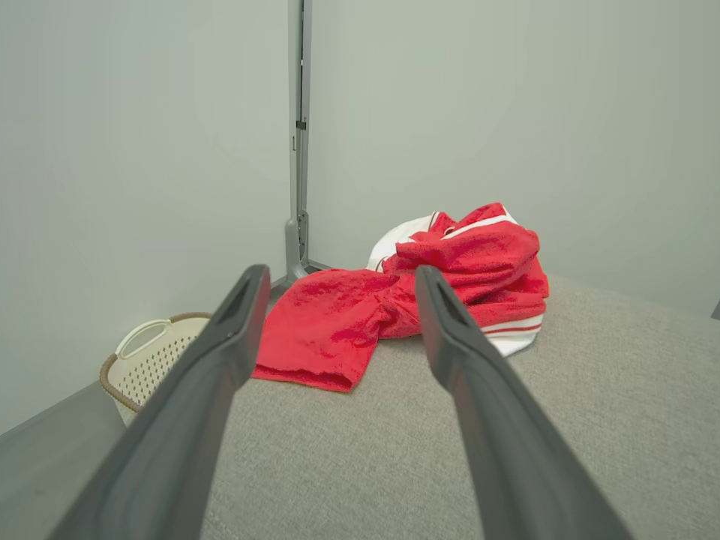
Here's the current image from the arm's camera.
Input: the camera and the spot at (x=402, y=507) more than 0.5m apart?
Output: no
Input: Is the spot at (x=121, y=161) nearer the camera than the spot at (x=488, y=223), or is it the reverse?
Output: spot at (x=488, y=223)
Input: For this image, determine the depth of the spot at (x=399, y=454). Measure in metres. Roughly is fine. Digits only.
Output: 0.26
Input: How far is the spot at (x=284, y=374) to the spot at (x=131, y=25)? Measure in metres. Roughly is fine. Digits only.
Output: 0.58
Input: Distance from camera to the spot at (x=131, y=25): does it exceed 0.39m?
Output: yes
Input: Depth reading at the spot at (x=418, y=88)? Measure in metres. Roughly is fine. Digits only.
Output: 0.81
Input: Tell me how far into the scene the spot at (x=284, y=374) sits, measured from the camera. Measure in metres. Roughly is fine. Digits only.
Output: 0.32
